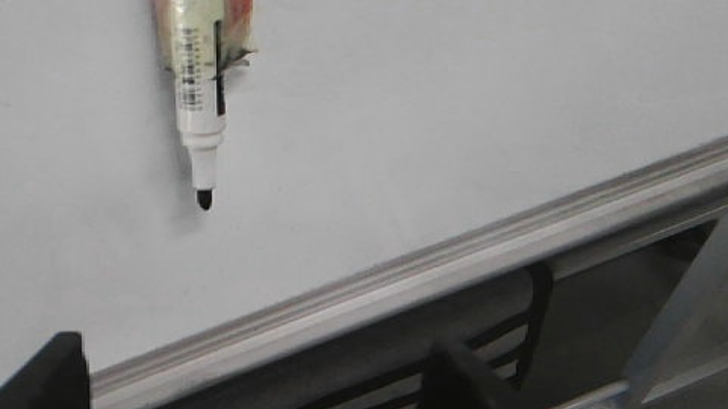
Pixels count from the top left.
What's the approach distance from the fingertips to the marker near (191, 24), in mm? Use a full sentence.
The approach-axis offset between the TCP and the marker near (191, 24) is 119 mm.
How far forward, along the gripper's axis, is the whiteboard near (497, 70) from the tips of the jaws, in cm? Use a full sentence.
Only counting the approach direction, the whiteboard near (497, 70) is forward of the fingertip plane by 16.0 cm.
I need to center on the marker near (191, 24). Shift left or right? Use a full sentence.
Relative to the gripper, the marker near (191, 24) is on the left.
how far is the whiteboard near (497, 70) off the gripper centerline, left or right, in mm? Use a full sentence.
To line the gripper up with the whiteboard near (497, 70), it needs to move 87 mm right.
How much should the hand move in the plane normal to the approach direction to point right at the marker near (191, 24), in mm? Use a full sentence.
The in-plane displacement from the gripper axis to the marker near (191, 24) amounts to 16 mm left and 37 mm up.
